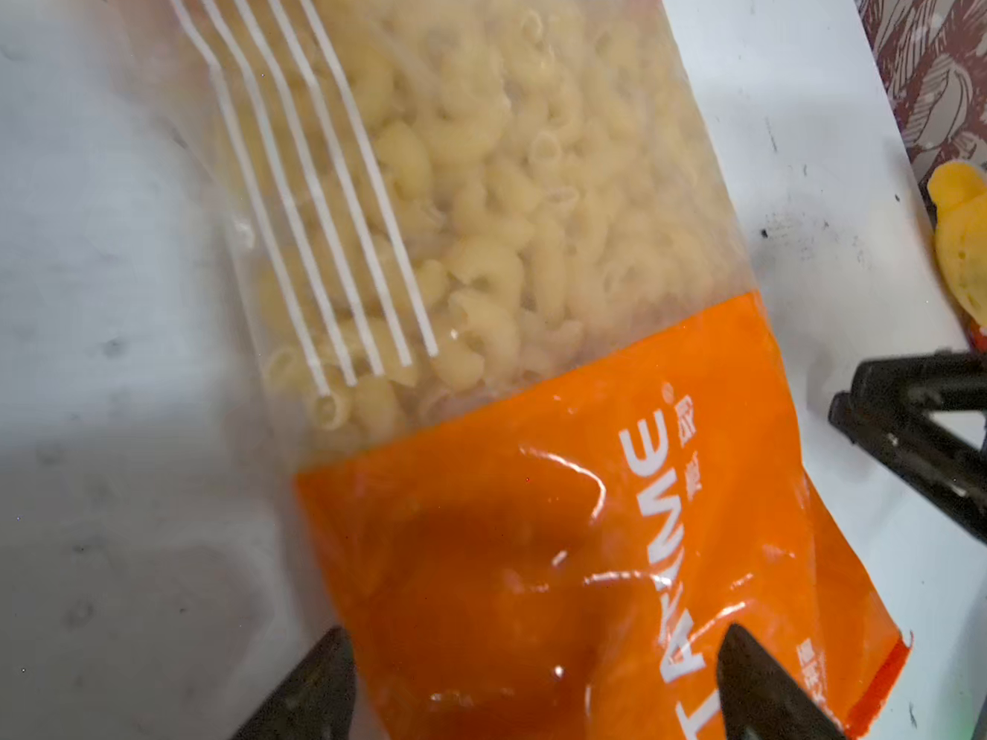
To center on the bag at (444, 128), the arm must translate left.
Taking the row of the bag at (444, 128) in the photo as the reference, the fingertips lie below it.
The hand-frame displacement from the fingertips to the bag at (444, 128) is 21 mm to the left, 81 mm up and 64 mm forward.
